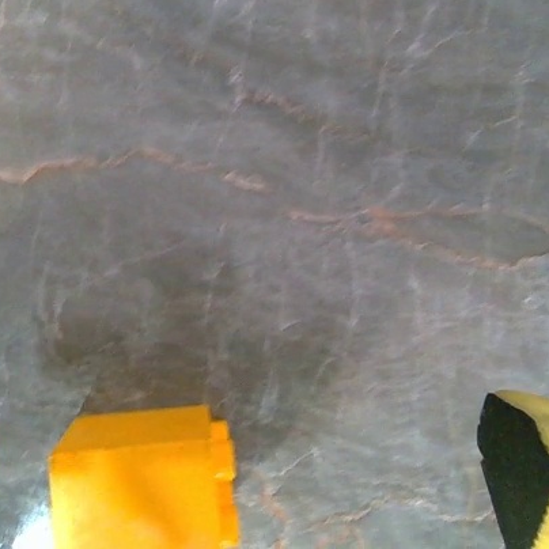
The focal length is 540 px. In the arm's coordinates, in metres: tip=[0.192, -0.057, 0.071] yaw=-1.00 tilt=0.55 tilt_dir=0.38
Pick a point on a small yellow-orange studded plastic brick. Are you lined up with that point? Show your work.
Small yellow-orange studded plastic brick: pixel (144, 483)
Where the gripper would land: (204, 361)
Gap right in the image ~ -0.016 m
Gap up in the image ~ -0.023 m
Image right, in the arm's axes = (cos(yaw), sin(yaw)) = (cos(-1.00), sin(-1.00)) = (0.540, -0.841)
Image up, in the arm's axes = (-sin(yaw), cos(yaw)) = (0.841, 0.540)
Move = gap right * image right + gap up * image up = -0.016 * (0.540, -0.841) + (-0.023) * (0.841, 0.540) = (-0.028, 0.001) m
Goal = tip + move = (0.192, -0.057) + (-0.028, 0.001) = (0.164, -0.056) m
Distance to move = sqrt((-0.028)**2 + 0.001**2) = 0.028 m
Lined up (within 0.02 m)? 0.028 >= 0.02, so no
